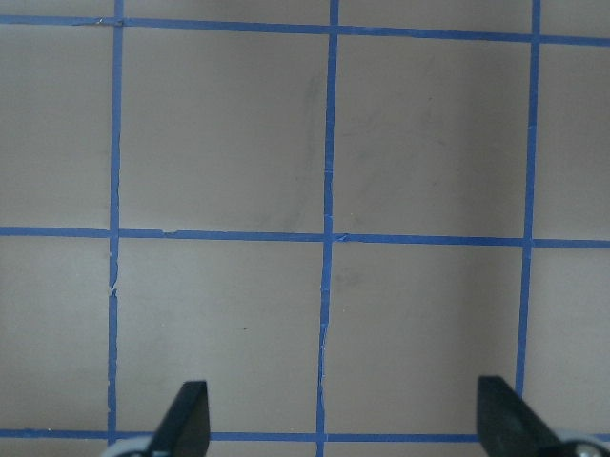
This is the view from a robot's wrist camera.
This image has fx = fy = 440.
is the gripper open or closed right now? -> It's open
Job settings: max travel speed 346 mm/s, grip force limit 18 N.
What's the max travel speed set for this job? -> 346 mm/s
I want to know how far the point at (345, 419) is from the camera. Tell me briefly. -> Roughly 52.7 cm from the viewpoint.
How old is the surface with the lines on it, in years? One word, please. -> Unknown
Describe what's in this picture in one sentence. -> A plain grey-beige surface marked with a grid of blue lines, with two dark gripper fingers showing at the bottom edge.
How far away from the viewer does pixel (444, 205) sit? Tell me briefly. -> 52.0 cm, roughly.
